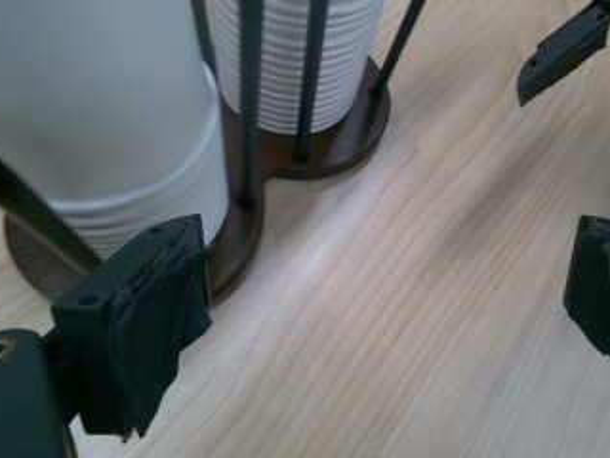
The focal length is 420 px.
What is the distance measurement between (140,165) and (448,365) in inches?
6.02

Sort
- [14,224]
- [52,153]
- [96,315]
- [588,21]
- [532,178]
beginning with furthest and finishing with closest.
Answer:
[532,178], [14,224], [588,21], [52,153], [96,315]

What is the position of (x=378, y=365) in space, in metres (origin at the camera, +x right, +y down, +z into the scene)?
(0.033, 0.061, 0.182)

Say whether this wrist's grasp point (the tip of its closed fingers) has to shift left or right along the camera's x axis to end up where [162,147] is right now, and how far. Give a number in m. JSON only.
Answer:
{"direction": "left", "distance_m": 0.060}

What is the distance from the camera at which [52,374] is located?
0.204ft

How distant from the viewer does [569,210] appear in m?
0.231

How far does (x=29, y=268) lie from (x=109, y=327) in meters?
0.134

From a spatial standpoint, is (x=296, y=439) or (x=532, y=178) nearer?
(x=296, y=439)

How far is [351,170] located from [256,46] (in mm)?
117

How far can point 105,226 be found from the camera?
0.129 meters

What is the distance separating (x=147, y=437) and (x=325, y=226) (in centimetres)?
11.6

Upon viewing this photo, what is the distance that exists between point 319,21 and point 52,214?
98 millimetres

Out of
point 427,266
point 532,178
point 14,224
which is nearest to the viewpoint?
point 14,224

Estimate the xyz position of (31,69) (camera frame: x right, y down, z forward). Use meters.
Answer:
(-0.053, -0.031, 0.085)

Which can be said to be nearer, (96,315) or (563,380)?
(96,315)

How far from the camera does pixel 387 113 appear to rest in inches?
9.12

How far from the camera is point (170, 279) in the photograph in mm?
83

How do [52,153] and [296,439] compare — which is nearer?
[52,153]

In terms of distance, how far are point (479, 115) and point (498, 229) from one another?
0.266 feet

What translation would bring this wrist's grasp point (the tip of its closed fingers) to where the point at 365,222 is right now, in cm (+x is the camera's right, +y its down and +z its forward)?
(1.1, -0.5, 10.2)

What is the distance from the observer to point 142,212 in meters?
0.130

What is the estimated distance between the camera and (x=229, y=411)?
0.554 ft

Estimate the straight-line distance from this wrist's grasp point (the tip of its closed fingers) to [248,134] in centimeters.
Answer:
6.7

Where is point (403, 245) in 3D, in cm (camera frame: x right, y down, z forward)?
(5.1, 0.8, 20.9)

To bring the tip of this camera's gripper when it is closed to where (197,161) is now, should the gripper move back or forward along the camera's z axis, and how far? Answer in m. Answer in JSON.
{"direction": "forward", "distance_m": 0.023}

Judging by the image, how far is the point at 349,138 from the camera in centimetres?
22.1

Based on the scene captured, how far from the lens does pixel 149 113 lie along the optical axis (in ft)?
0.354
